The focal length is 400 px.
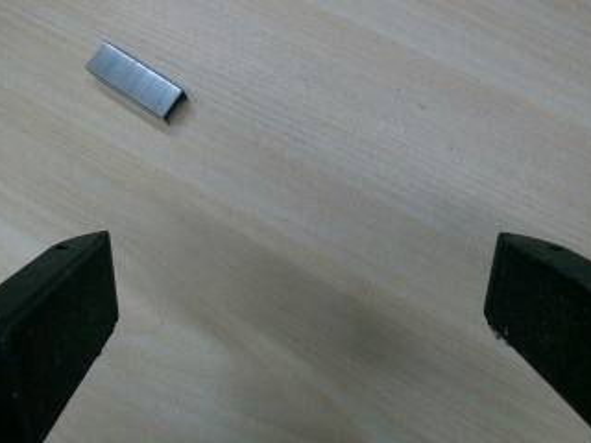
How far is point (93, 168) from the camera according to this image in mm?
140

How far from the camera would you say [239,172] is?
140 mm

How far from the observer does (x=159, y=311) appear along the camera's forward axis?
134 millimetres

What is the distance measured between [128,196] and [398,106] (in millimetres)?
100

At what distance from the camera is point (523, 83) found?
0.145 meters

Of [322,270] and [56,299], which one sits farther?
[322,270]

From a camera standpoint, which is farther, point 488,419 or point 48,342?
point 488,419

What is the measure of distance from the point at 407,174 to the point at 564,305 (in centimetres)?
7.2

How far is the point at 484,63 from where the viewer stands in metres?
0.146

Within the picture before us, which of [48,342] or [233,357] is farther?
[233,357]

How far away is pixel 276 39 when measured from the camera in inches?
5.78

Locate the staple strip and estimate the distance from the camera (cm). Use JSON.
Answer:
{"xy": [137, 82], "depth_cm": 13.7}

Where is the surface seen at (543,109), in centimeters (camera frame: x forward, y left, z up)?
(14.3, -8.5, 3.8)

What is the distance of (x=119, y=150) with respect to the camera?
14.1 cm

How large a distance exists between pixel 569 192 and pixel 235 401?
0.130 m

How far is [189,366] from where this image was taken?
5.18 inches

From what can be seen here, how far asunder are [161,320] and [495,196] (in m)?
0.120

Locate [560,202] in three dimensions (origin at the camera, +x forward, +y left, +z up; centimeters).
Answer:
(13.9, -8.7, 0.6)
